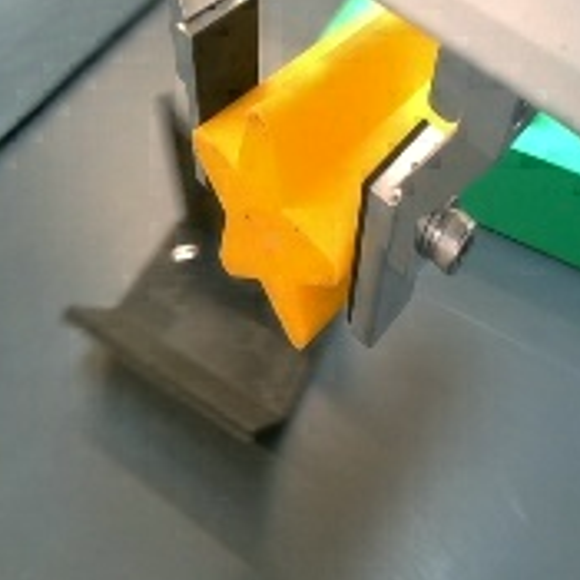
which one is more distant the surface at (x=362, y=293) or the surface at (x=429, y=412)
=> The surface at (x=429, y=412)
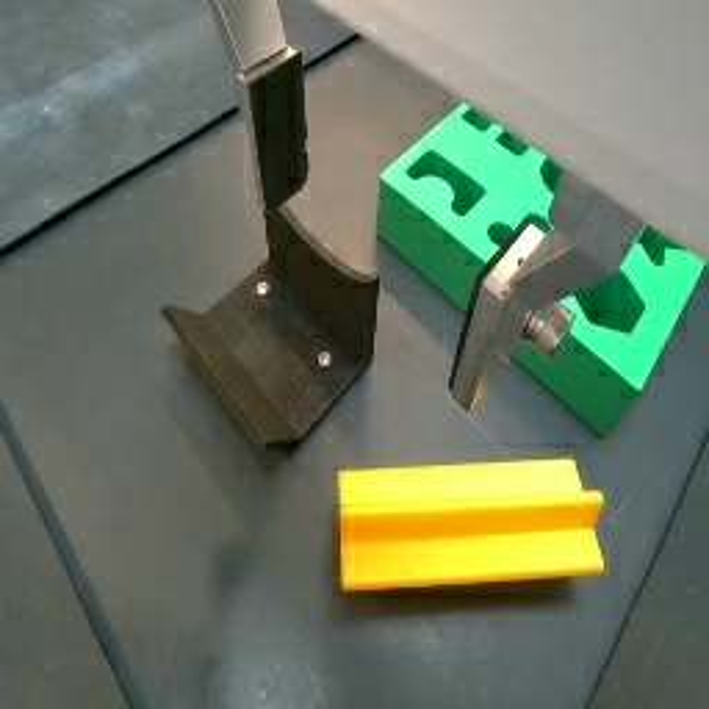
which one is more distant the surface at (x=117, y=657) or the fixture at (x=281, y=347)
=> The fixture at (x=281, y=347)
